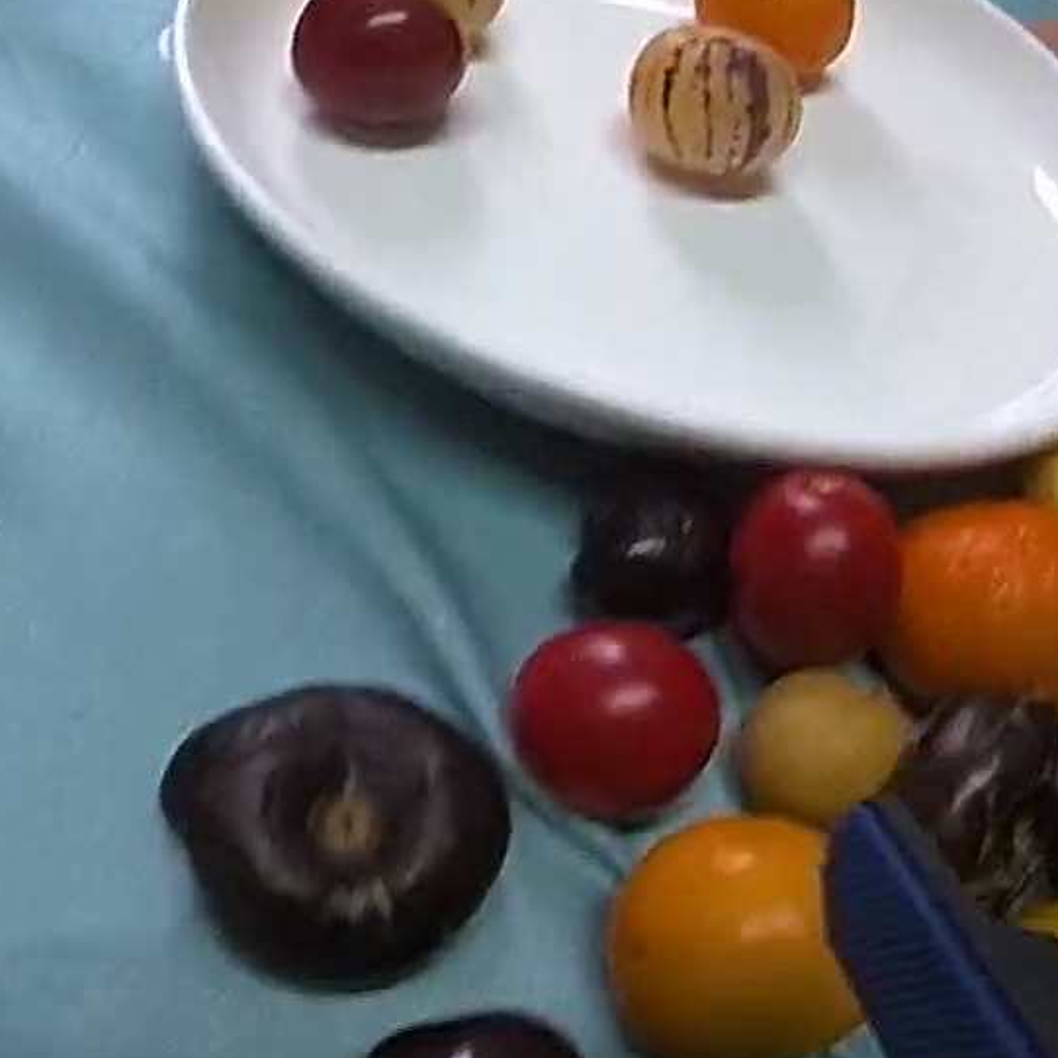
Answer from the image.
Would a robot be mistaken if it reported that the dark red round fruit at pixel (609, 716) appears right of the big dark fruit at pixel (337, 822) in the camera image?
no
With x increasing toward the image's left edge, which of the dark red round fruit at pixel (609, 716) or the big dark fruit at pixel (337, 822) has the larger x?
the big dark fruit
